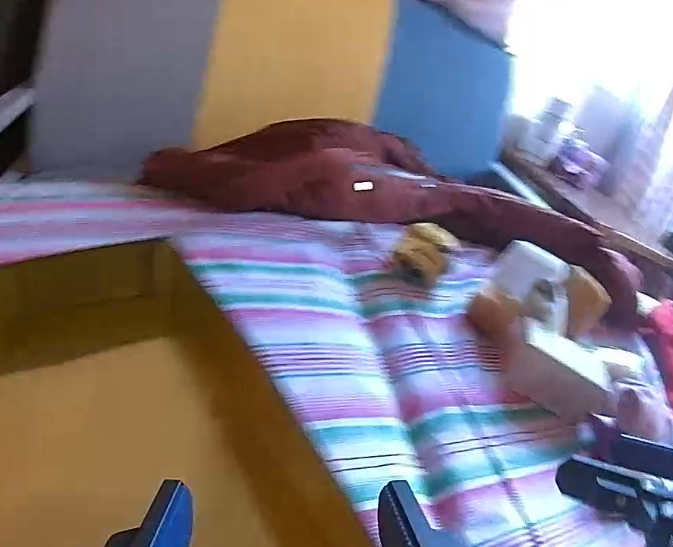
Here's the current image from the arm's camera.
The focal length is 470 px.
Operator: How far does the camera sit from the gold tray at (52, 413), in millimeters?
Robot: 233 mm
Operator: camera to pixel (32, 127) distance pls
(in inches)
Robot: 32.3 in
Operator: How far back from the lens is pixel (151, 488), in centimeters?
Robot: 21.8 cm
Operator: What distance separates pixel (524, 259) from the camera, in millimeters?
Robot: 455 mm
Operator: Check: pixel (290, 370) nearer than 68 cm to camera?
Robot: yep
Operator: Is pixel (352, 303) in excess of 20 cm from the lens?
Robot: yep
